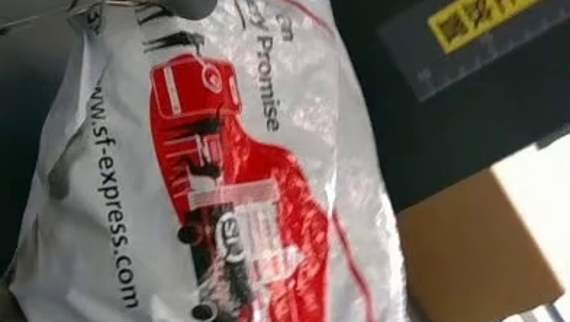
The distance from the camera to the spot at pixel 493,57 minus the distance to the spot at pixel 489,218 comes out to -88mm.
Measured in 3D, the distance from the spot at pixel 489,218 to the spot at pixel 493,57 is 134mm.
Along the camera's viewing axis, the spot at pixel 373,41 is 368mm out.
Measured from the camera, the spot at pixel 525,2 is 332mm away.
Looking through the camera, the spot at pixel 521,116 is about 353mm away.
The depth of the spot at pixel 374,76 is 375mm.
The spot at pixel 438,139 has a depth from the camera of 373mm.
